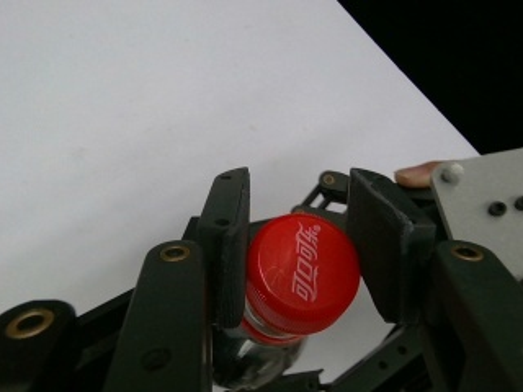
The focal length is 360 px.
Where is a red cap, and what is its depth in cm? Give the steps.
Location: (303, 273)
Endpoints: (303, 214), (303, 334)
Span in the image = 334 − 214 = 120 px
Real span ≈ 3.0 cm
Distance from the camera = focal length × real span / span in the image = 360 × 3.0 / 120 = 9.0 cm
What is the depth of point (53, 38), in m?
0.310
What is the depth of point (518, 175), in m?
0.111
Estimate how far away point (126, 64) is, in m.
0.326
